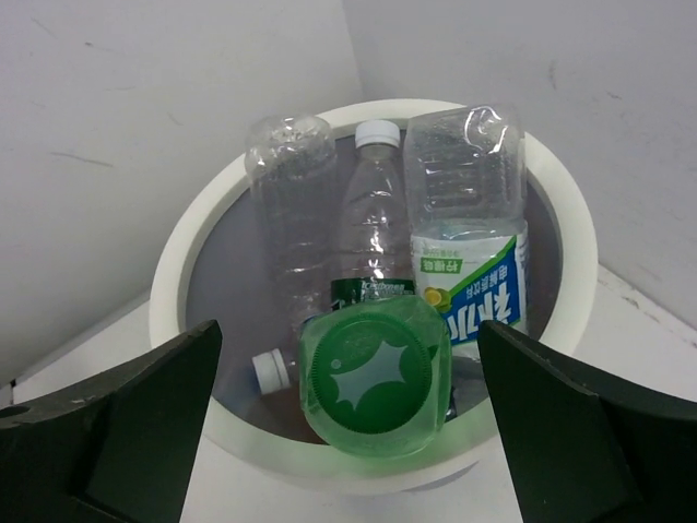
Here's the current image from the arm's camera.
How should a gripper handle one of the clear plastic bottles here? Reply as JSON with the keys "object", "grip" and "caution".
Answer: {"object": "clear plastic bottle", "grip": "close gently around the body", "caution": "thin plastic can crumple if squeezed hard"}
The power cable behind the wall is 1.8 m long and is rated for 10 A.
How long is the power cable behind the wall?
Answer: 1.8 m
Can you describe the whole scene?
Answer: A round container with a pale rim stands near light-coloured walls and holds several clear plastic bottles. An item with a round green face sits at the front of them. Two dark gripper fingers reach in from the lower left and lower right.
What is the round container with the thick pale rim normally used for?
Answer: It is normally used for holding items that have been thrown away or collected.
What distance separates the dark green label @ (366, 290) from the camera in millimetres?
Answer: 273 mm
